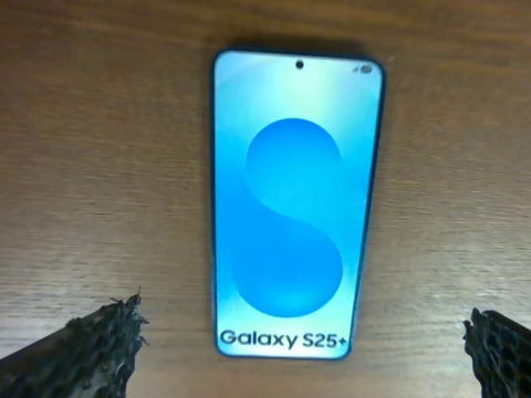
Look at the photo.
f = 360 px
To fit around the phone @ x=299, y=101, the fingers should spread 75 millimeters.
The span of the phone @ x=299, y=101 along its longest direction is 156 millimeters.
